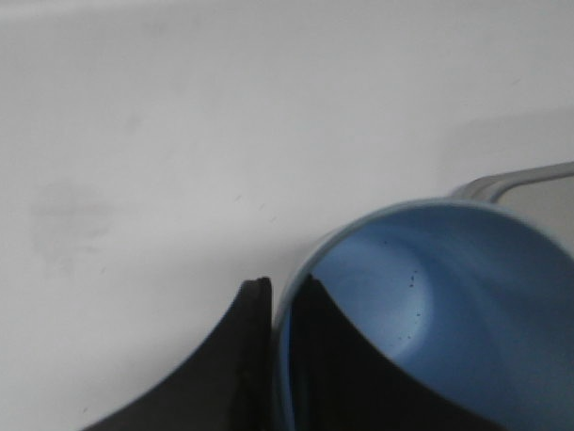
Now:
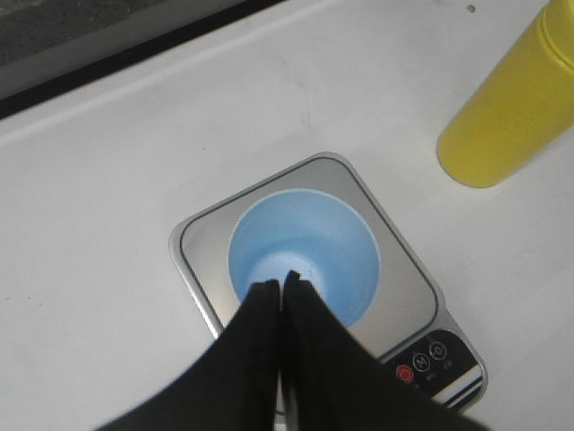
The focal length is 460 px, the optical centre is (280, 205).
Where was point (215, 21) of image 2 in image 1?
out of view
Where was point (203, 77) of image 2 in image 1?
out of view
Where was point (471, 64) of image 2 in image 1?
out of view
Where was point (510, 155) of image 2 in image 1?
out of view
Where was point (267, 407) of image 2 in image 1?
on the gripper
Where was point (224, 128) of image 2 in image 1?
[535, 67]
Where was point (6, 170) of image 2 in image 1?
[259, 35]
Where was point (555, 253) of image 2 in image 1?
out of view
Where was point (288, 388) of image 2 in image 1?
on the gripper
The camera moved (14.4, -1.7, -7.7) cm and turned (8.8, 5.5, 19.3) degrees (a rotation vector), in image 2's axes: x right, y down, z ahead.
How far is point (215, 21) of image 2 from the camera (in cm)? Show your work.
Same point in image 1: out of view, so can't triangulate
Estimated depth ≈ 42.2 cm
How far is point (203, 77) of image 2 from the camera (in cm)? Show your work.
Same point in image 1: out of view, so can't triangulate
Estimated depth ≈ 39.9 cm
